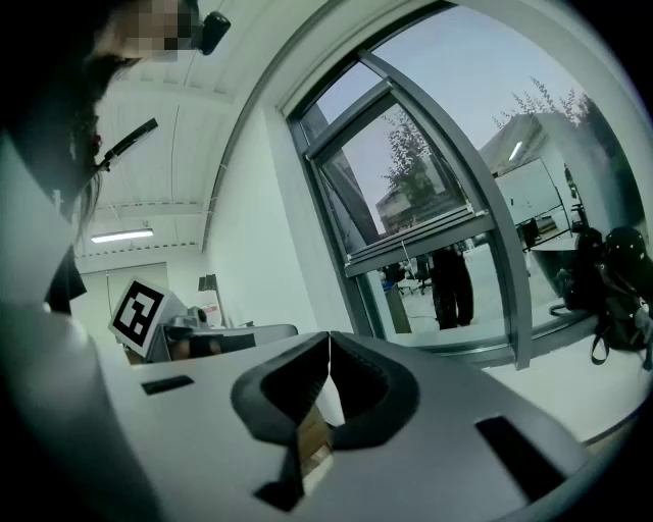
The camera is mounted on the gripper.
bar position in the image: <418, 245>
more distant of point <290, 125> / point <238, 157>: point <238, 157>
